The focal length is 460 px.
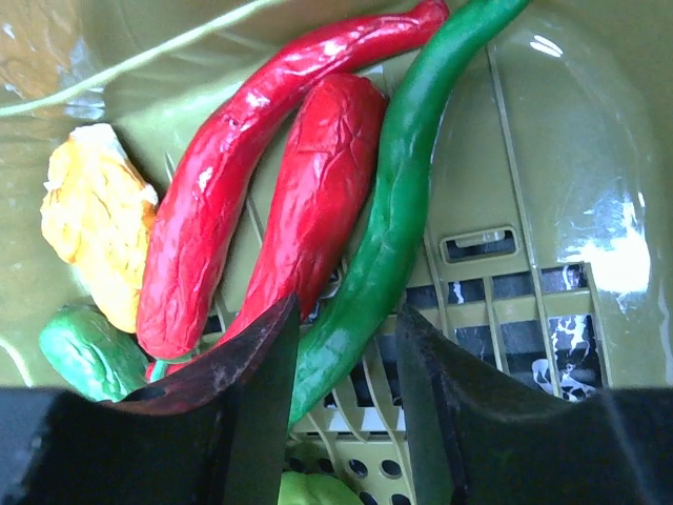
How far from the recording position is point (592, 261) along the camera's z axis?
13.7 cm

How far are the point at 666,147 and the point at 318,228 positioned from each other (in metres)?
0.100

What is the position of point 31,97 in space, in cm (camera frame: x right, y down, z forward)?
(-11.5, -5.9, 17.4)

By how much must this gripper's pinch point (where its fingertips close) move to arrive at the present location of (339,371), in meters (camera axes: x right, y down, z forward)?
(-0.002, 0.020, 0.004)

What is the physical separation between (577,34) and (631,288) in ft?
0.248

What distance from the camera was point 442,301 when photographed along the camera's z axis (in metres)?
0.157

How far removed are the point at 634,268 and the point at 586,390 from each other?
1.80 inches

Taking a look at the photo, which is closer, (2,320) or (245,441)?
(245,441)

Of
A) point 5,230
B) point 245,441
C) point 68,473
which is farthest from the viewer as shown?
point 5,230

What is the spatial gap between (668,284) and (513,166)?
0.188 ft

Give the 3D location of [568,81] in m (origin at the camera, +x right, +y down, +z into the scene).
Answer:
(0.065, -0.048, 0.125)

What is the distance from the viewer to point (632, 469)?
0.029 metres

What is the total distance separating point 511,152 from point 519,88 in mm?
18

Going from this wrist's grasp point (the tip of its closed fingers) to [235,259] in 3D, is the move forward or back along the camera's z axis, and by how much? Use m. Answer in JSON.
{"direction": "forward", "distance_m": 0.035}

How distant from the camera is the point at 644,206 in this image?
127mm

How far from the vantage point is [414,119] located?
0.395ft

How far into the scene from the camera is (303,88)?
0.439 ft

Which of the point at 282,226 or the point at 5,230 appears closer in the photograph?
the point at 282,226

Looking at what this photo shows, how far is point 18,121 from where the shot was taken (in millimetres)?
158

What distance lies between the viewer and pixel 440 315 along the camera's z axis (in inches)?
6.26

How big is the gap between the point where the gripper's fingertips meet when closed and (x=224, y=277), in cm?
6.4

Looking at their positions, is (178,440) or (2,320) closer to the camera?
(178,440)

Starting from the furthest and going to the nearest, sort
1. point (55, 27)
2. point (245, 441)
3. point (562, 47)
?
point (55, 27) > point (562, 47) > point (245, 441)

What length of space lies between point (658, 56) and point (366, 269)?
98 millimetres

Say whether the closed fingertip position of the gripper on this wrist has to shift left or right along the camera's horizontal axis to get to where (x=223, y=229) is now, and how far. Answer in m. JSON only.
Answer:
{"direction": "left", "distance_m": 0.043}

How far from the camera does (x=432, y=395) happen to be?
7.6cm

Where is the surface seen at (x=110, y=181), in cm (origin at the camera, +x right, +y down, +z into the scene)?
(-8.3, -2.6, 17.1)
